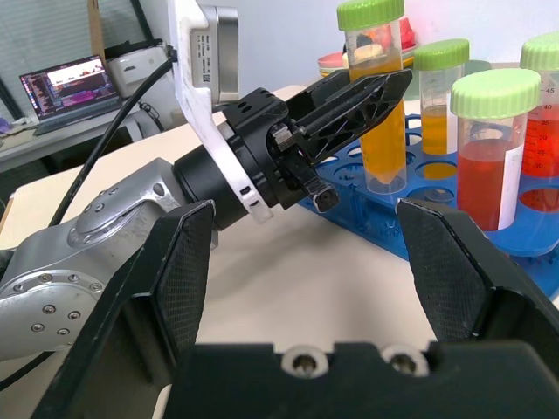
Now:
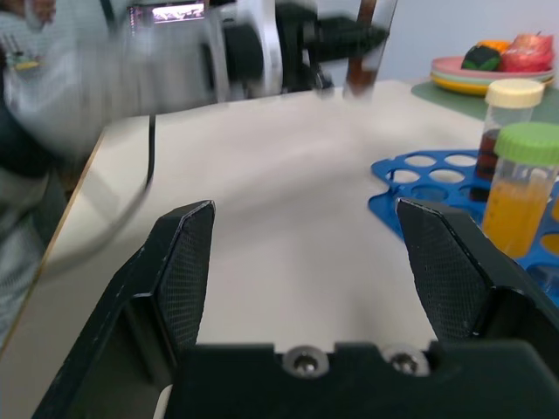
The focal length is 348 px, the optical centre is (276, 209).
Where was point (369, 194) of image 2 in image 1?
hidden
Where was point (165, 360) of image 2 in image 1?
on the gripper
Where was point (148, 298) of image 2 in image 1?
on the gripper
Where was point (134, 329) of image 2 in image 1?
on the gripper
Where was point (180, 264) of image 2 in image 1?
on the gripper
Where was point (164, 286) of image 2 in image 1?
on the gripper
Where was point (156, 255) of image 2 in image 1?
on the gripper
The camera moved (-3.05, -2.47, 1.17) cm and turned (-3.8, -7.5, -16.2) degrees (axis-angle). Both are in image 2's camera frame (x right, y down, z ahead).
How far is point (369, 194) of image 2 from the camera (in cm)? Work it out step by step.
Same point in image 1: hidden, so can't triangulate
Estimated depth ≈ 34.8 cm
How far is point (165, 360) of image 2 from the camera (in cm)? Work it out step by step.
Same point in image 1: it moves with the camera, so can't triangulate
Estimated depth ≈ 6.7 cm
